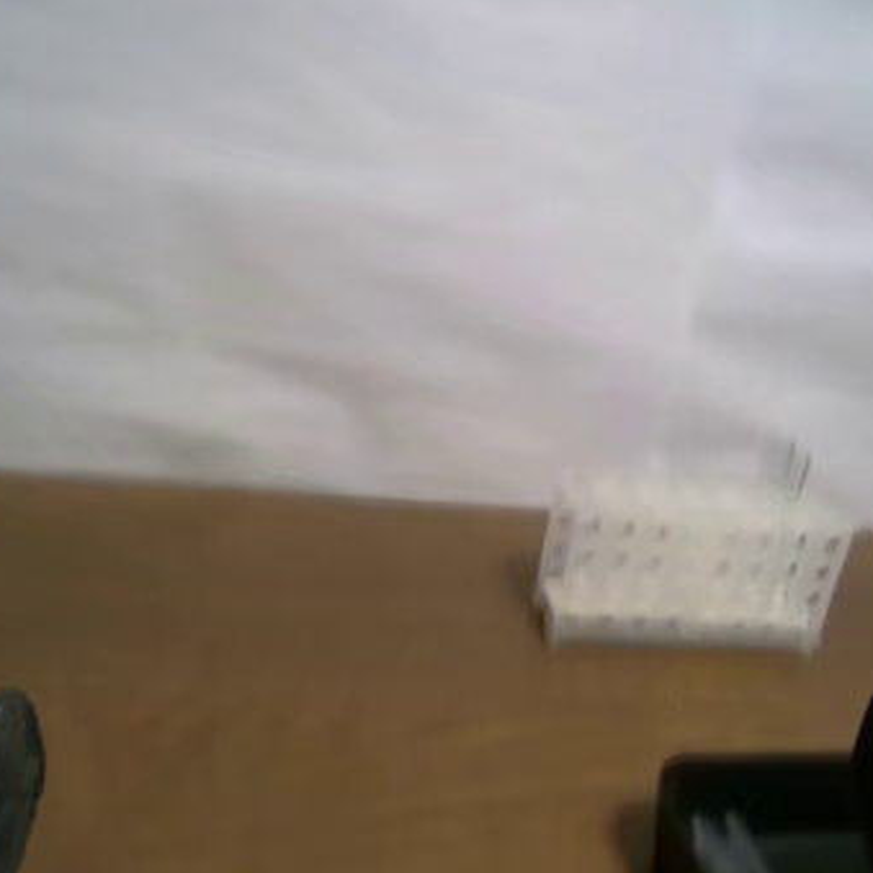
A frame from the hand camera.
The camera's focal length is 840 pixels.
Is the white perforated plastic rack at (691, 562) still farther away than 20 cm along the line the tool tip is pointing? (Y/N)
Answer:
Y
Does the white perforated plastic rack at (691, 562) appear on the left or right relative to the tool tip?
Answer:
Right, judging by the image.
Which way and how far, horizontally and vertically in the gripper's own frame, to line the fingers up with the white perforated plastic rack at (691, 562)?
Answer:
You'd move 13.0 cm to the right and 22.4 cm down.
